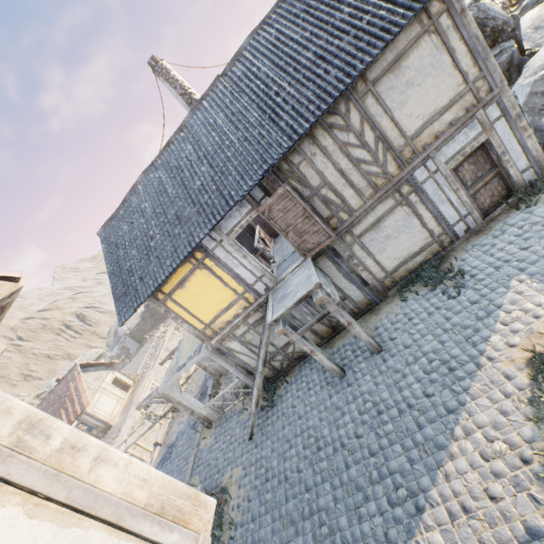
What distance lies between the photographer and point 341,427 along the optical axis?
24.0 ft

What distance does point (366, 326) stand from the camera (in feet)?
30.1

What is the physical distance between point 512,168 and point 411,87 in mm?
3761

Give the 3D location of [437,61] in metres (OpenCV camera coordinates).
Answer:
(4.05, -5.15, 6.66)

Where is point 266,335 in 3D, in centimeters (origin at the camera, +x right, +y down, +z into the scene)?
(-16, 180, 774)

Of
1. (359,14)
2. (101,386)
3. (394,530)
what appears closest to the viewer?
(394,530)

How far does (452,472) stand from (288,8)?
12.2 meters

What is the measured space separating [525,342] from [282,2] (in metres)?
11.2

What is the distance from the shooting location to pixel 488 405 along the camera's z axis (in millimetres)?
5273

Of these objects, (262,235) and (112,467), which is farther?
(262,235)

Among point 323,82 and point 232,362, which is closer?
point 323,82

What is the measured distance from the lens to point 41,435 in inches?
95.0

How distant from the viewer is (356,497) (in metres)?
5.89

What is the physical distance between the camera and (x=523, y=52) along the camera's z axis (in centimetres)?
912

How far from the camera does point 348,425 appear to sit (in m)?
7.19

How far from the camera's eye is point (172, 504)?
2.81 metres

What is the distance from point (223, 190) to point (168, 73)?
8.00 m

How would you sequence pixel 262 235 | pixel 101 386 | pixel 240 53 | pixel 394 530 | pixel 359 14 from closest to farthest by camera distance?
pixel 394 530 < pixel 359 14 < pixel 240 53 < pixel 262 235 < pixel 101 386

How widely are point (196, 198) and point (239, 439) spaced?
878 centimetres

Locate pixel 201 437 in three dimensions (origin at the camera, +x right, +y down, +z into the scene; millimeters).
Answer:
(-3199, 7450, 12258)

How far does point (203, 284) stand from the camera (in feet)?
30.1

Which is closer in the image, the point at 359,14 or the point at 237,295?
the point at 359,14

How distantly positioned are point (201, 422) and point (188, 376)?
599 cm
